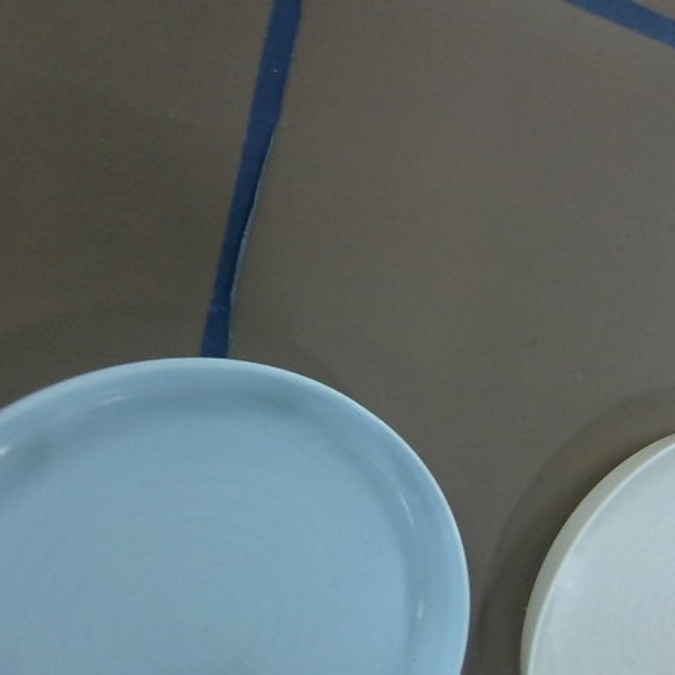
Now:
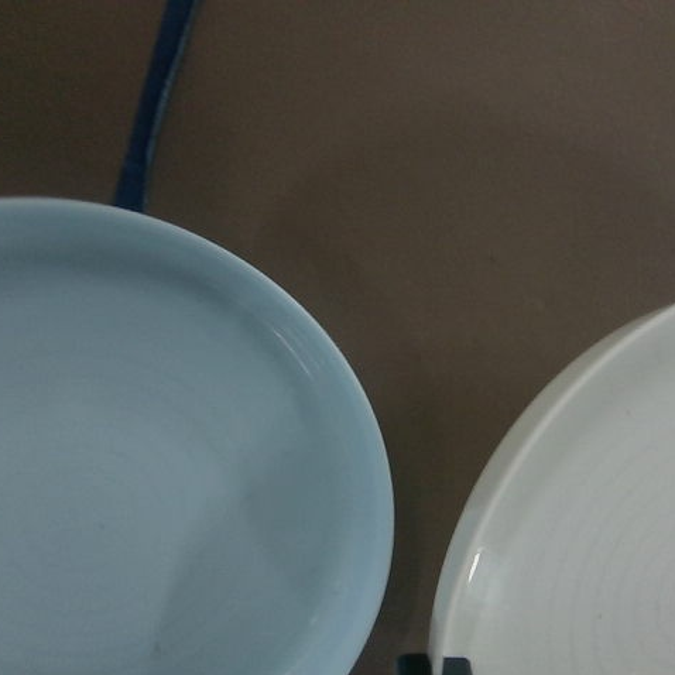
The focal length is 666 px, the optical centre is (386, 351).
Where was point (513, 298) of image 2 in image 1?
[555, 373]
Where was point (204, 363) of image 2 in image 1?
[299, 474]
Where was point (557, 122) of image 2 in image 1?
[582, 213]
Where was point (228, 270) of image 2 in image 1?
[319, 397]
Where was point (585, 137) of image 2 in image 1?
[607, 223]
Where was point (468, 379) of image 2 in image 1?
[521, 449]
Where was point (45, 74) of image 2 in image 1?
[138, 237]
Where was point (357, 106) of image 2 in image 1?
[409, 226]
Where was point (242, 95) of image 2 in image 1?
[308, 231]
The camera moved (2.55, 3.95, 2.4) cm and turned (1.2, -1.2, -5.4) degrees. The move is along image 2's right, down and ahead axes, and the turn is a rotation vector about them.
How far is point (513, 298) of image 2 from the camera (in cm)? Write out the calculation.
In image 1: (555, 373)
Lens distortion: small
With the camera's turn undone = (555, 373) rotated by (-1.2, 1.2, 5.4) degrees = (567, 404)
Disparity in y = 404 - 298 = 106 px
Pixels from centre = 404 - 351 = 53 px
Depth = (focal length × move down - pixels from centre × move ahead) / disparity = (666 × 3.95 - 53 × 2.4) / 106 = (2630.7 - 127.2) / 106 = 2503.5 / 106 = 23.6 cm
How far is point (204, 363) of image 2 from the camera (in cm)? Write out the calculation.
In image 1: (299, 474)
Lens distortion: small
With the camera's turn undone = (299, 474) rotated by (-1.2, 1.2, 5.4) degrees = (301, 480)
Disparity in y = 480 - 363 = 117 px
Pixels from centre = 480 - 351 = 129 px
Depth = (focal length × move down - pixels from centre × move ahead) / disparity = (666 × 3.95 - 129 × 2.4) / 117 = (2630.7 - 309.6) / 117 = 2321.1 / 117 = 19.8 cm
